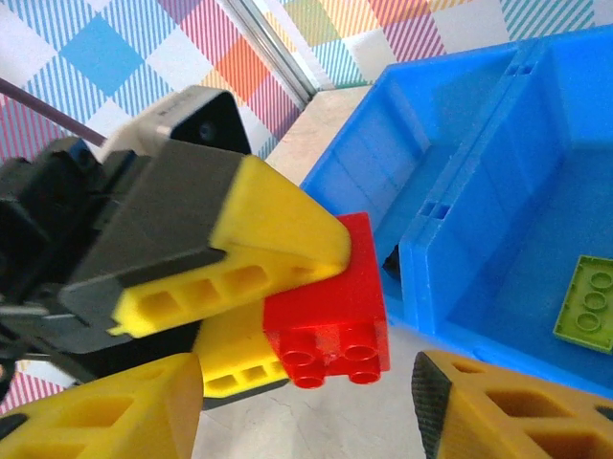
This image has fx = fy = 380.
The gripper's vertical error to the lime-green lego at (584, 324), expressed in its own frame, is 95mm down.
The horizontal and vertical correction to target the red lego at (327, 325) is 5mm right and 10mm up.
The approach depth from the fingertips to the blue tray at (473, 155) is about 189mm.
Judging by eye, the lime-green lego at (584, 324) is 250mm from the camera.
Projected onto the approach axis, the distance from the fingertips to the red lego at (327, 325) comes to 6mm.
